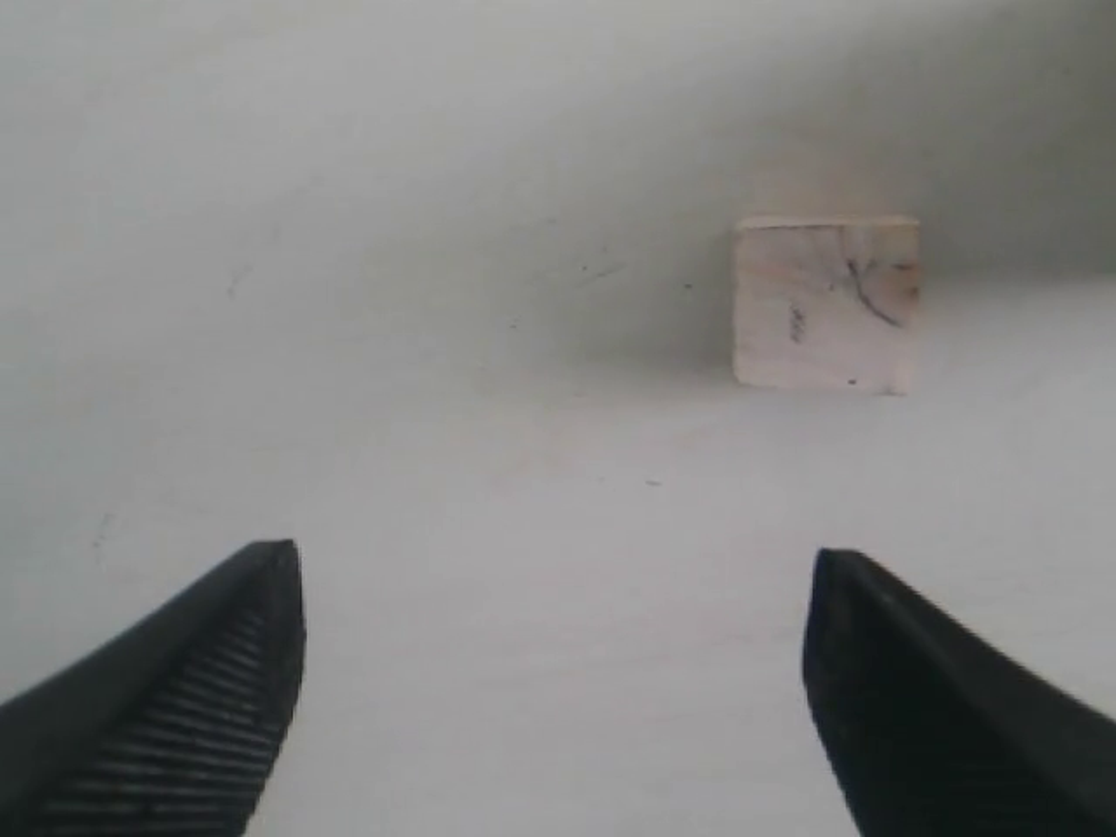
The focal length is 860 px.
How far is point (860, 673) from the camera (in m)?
0.102
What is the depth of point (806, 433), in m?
0.244
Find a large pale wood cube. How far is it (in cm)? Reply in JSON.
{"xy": [827, 286], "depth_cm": 19.6}
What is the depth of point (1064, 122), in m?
0.209
